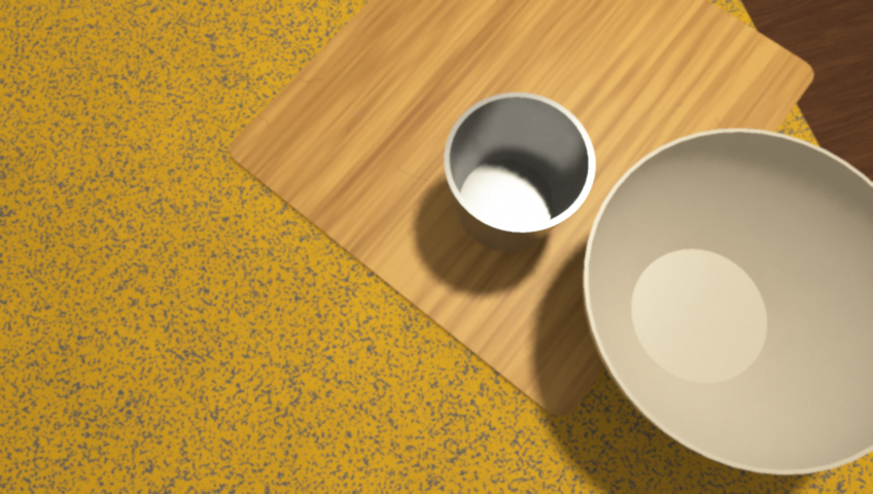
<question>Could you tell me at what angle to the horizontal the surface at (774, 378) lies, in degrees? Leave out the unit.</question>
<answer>49</answer>
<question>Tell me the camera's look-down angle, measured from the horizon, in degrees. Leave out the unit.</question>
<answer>74</answer>
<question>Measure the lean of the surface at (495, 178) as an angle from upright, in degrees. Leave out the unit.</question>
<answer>90</answer>
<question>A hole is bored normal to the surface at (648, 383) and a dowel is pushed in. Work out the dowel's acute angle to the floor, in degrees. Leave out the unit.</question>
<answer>38</answer>
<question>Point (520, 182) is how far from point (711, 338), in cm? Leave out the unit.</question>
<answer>14</answer>
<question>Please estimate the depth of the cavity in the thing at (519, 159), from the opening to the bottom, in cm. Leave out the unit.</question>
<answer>6</answer>
